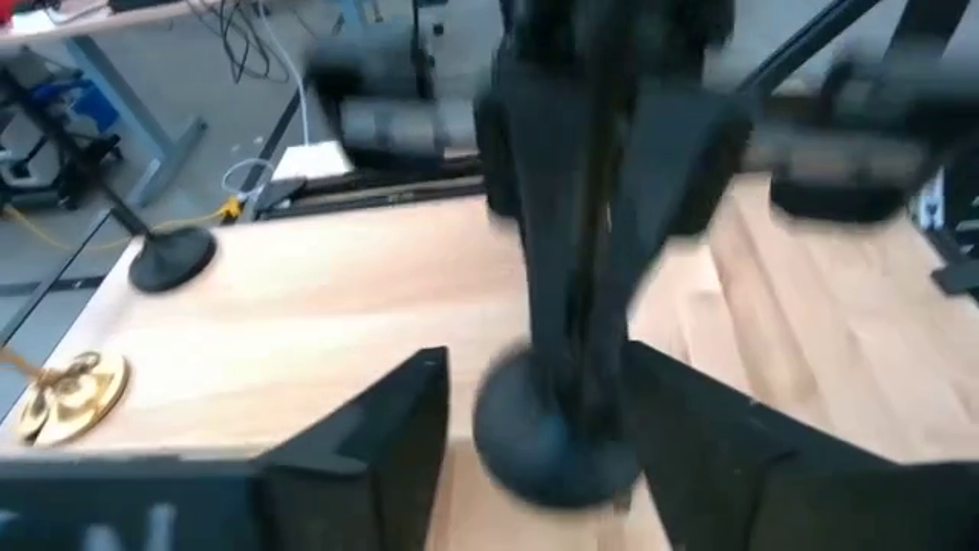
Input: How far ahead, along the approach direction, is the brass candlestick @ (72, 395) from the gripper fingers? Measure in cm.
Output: roughly 17.2 cm
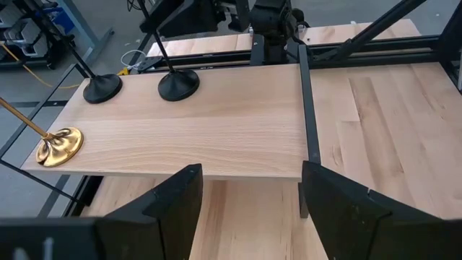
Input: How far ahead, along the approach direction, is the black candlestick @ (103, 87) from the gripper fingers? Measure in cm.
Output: roughly 29.9 cm
